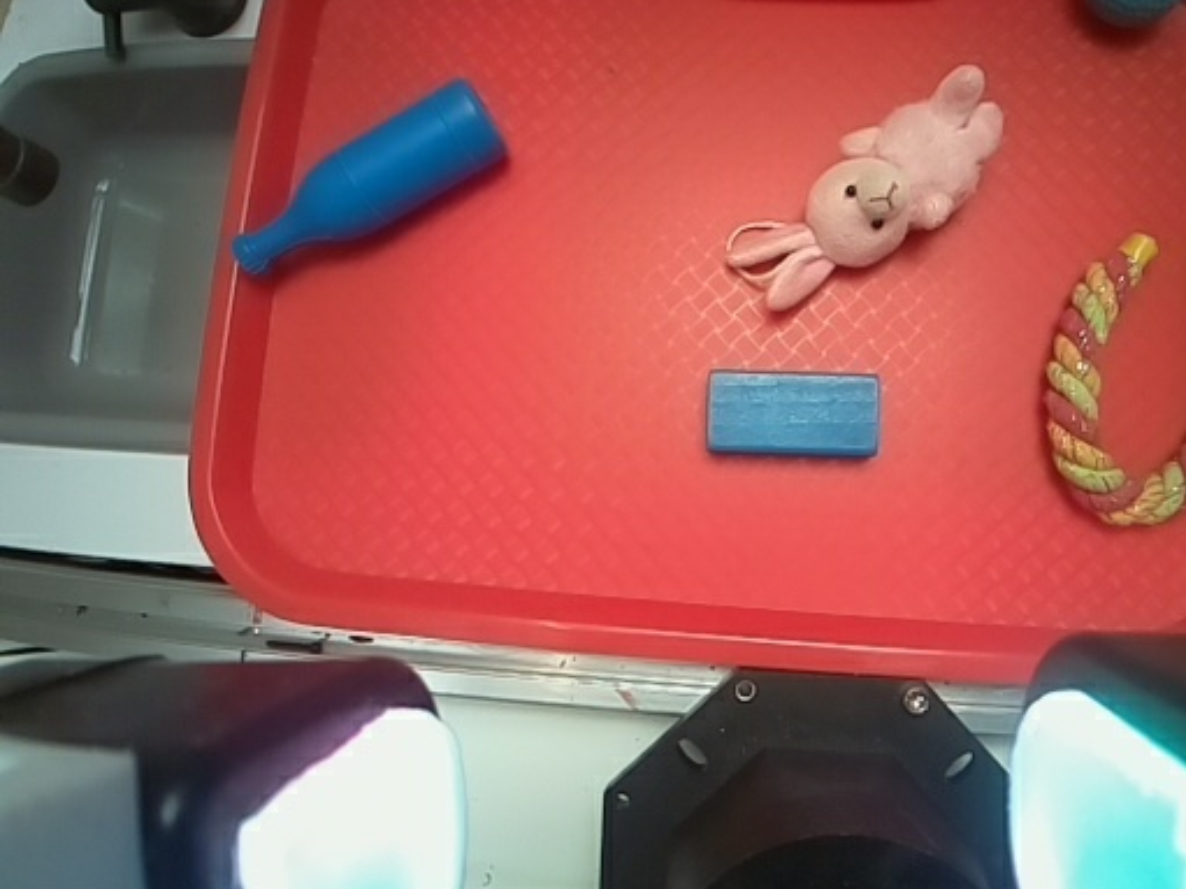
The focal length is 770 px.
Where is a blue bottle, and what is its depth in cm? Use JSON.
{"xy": [370, 177], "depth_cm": 27.8}
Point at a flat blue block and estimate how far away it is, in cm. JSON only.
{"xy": [797, 412], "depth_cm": 28.4}
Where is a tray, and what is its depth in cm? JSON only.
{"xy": [697, 618], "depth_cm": 28.6}
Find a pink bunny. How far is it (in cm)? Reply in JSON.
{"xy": [880, 205], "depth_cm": 26.3}
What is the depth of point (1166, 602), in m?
0.285
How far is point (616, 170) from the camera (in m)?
0.307
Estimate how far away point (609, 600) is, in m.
0.292
